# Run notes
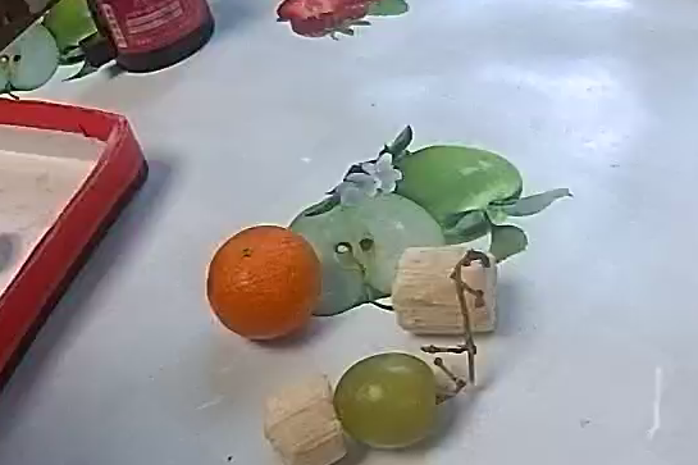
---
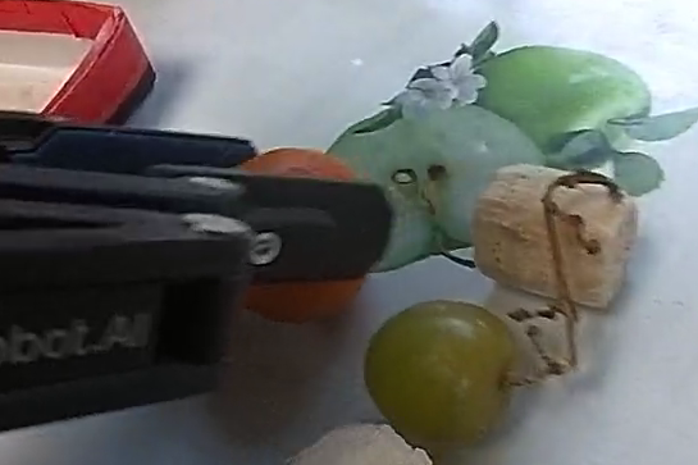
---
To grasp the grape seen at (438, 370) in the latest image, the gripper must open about 0.027 meters.
